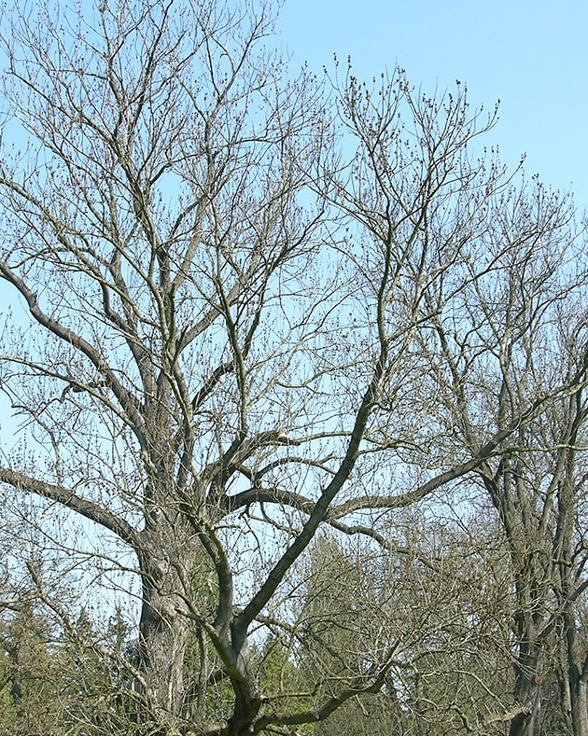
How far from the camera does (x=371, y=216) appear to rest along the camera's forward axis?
11191 millimetres

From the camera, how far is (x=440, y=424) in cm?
1401

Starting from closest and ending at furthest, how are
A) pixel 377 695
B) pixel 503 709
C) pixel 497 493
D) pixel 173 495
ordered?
1. pixel 173 495
2. pixel 377 695
3. pixel 503 709
4. pixel 497 493

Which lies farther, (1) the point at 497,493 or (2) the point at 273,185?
(1) the point at 497,493

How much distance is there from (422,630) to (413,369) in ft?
10.3

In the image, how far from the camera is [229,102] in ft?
40.9

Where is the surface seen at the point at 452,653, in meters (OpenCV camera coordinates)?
(1.83, 3.31, 11.20)

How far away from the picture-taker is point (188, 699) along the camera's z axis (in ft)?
43.6

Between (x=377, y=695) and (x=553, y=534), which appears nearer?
(x=377, y=695)

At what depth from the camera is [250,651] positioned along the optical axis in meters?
12.6

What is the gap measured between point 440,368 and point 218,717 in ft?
18.8

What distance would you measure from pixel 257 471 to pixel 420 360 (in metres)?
2.85

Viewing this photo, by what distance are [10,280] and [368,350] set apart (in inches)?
208

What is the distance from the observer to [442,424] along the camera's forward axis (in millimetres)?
13870

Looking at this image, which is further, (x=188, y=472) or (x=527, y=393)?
(x=527, y=393)

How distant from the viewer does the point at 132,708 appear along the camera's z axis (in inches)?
484

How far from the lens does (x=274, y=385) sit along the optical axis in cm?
1214

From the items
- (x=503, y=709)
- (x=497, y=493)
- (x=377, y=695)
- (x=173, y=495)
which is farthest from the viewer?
(x=497, y=493)

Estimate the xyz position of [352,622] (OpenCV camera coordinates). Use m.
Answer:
(0.72, 3.14, 11.99)

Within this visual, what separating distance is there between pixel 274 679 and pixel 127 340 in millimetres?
6206

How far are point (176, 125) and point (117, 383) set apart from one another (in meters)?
3.42

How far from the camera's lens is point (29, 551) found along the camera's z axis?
11.8 meters

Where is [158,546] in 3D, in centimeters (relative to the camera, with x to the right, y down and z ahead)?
(-154, 203, 1118)
